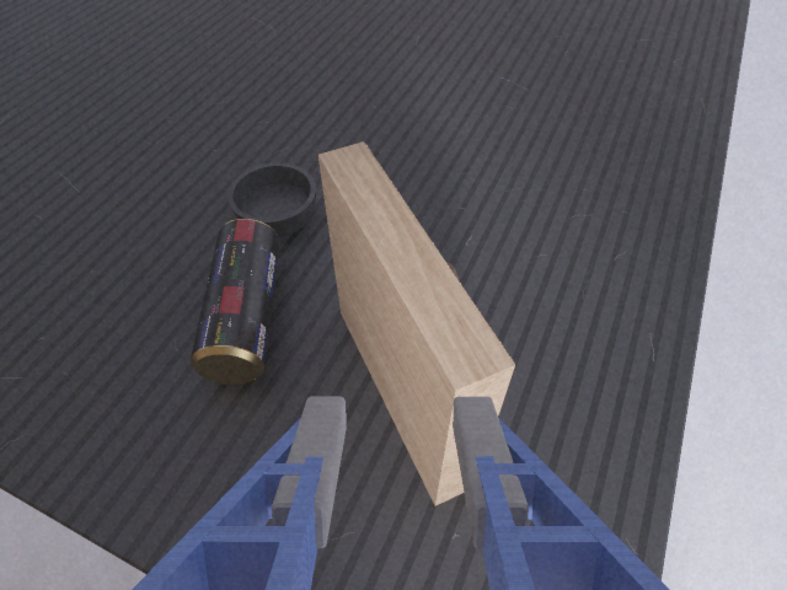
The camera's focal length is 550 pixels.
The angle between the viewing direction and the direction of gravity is 37°.
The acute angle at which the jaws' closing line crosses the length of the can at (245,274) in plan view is 88°.
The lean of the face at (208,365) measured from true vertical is 0°.
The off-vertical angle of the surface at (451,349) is 90°.
